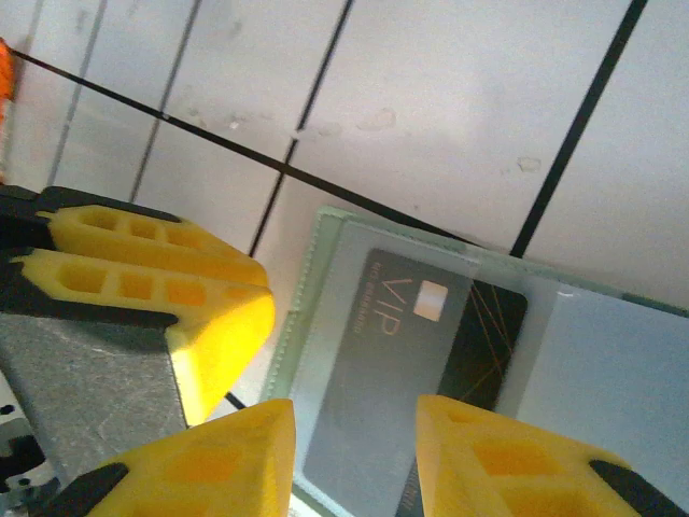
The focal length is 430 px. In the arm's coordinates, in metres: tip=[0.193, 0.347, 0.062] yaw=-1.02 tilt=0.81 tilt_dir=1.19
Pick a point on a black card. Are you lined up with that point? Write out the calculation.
Black card: at (490, 335)
Spot straight below the gripper: (426, 394)
Offset right in the picture ≈ 0.020 m
Offset up in the picture ≈ 0.017 m
Picture right, in the arm's axes = (cos(yaw), sin(yaw)) = (cos(-1.02), sin(-1.02)) = (0.523, -0.852)
Picture up, in the arm's axes = (-sin(yaw), cos(yaw)) = (0.852, 0.523)
Move = offset right · picture right + offset up · picture up = 0.020 · (0.523, -0.852) + 0.017 · (0.852, 0.523) = (0.025, -0.008) m
Target = tip + move = (0.193, 0.347) + (0.025, -0.008) = (0.218, 0.339) m
Length of the move = √(0.025² + (-0.008)²) = 0.026 m
Lined up (within 0.02 m)? 0.026 ≥ 0.02, so no
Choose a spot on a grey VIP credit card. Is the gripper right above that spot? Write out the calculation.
Grey VIP credit card: at (377, 377)
Spot straight below the gripper: (426, 394)
Offset right in the picture ≈ -0.017 m
Offset up in the picture ≈ 0.005 m
Picture right, in the arm's axes = (cos(yaw), sin(yaw)) = (cos(-1.02), sin(-1.02)) = (0.523, -0.852)
Picture up, in the arm's axes = (-sin(yaw), cos(yaw)) = (0.852, 0.523)
Move = offset right · picture right + offset up · picture up = -0.017 · (0.523, -0.852) + 0.005 · (0.852, 0.523) = (-0.005, 0.017) m
Target = tip + move = (0.193, 0.347) + (-0.005, 0.017) = (0.188, 0.364) m
Length of the move = √((-0.005)² + 0.017²) = 0.018 m
Lined up (within 0.02 m)? 0.018 < 0.02, so yes
